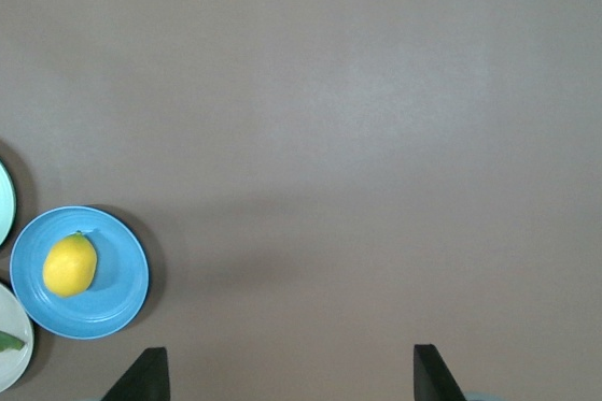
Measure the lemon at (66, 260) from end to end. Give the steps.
Physical size ≈ 7.5 cm
Opposite edges: (57, 242), (82, 291)
Apparent size = √((82 − 57)² + (291 − 242)²) = 55 px
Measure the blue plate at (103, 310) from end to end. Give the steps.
Physical size ≈ 19.4 cm
Opposite edges: (10, 273), (148, 273)
Apparent size = 148 − 10 = 138 px
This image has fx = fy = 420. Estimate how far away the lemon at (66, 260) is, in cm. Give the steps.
Depth = focal length × physical size / apparent size = 420 × 7.5 / 55 = 57.3 cm
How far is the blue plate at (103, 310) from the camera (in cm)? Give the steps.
Depth = focal length × physical size / apparent size = 420 × 19.4 / 138 = 59.0 cm
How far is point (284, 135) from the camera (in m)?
0.59
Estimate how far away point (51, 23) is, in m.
0.57
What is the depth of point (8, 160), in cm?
59.5
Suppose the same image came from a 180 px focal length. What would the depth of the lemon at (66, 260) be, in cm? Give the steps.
Depth = focal length × physical size / apparent size = 180 × 7.5 / 55 = 24.5 cm
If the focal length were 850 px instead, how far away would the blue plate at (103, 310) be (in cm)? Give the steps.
Depth = focal length × physical size / apparent size = 850 × 19.4 / 138 = 119.5 cm
